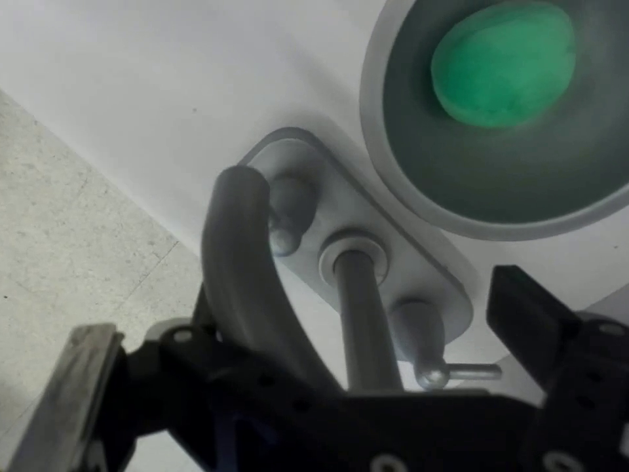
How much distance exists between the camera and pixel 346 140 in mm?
262

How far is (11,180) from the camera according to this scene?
86.0 centimetres

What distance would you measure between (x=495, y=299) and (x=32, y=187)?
0.920 meters

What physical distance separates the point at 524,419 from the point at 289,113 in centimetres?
19.9

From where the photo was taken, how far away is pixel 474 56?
0.246 meters

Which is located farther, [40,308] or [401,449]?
[40,308]

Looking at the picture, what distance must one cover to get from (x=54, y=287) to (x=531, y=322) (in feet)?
3.330

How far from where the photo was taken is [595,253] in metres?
0.283

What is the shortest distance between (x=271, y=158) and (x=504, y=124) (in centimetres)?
12.4

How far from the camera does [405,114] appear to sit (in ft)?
0.845

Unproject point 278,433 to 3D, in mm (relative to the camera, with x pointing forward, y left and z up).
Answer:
(80, 6, -33)

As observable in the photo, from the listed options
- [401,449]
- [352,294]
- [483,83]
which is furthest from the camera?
[483,83]

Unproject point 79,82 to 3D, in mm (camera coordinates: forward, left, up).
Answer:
(252, 127, 83)

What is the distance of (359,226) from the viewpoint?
0.868 ft

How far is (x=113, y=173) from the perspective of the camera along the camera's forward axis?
0.273m

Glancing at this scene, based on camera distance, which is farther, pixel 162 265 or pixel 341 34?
pixel 162 265

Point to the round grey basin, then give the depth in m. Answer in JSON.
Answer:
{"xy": [511, 187], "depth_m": 0.272}

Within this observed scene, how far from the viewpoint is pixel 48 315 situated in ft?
3.235
